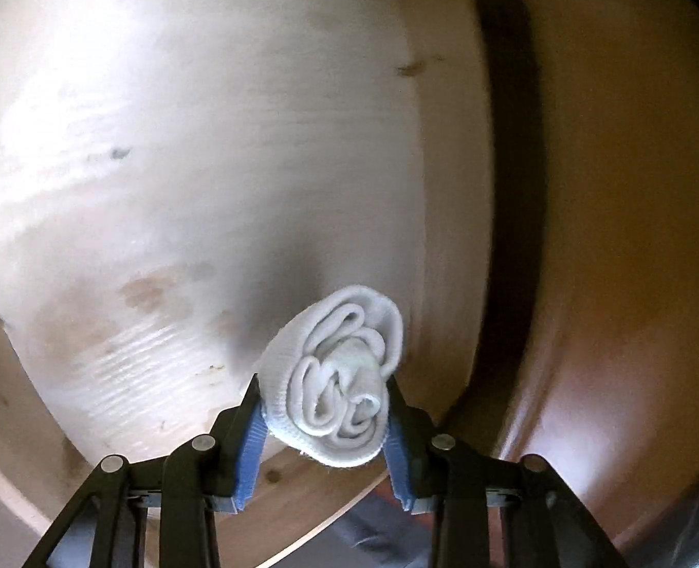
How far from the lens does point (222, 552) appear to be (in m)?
0.15

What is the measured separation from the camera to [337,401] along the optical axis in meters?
0.10

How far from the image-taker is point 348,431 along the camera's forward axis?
0.309 feet

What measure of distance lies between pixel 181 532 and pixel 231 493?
0.02 metres

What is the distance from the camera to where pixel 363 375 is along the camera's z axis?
0.10 meters

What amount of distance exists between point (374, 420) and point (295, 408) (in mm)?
27

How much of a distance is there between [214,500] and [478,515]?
58 millimetres

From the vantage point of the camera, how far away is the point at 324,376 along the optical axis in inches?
3.76

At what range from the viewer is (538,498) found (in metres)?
0.05

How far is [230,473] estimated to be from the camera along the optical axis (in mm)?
62

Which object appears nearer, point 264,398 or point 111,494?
point 111,494

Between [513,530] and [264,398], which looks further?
[264,398]

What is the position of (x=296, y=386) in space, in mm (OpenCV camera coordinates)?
(-16, 31, 91)

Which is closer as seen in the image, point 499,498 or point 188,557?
point 188,557

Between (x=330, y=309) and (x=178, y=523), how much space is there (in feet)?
0.25

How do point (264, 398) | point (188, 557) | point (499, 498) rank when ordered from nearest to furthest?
point (188, 557) → point (499, 498) → point (264, 398)

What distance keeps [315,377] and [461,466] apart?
0.168ft

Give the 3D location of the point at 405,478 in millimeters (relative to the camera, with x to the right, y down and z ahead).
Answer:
(15, 50, 70)

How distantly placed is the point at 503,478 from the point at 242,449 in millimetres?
68

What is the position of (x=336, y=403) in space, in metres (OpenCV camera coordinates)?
(-0.004, 0.038, 0.095)

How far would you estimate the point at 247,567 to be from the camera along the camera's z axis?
14.5cm

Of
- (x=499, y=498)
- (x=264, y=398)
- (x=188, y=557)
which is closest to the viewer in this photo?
(x=188, y=557)

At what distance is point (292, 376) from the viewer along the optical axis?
0.303ft
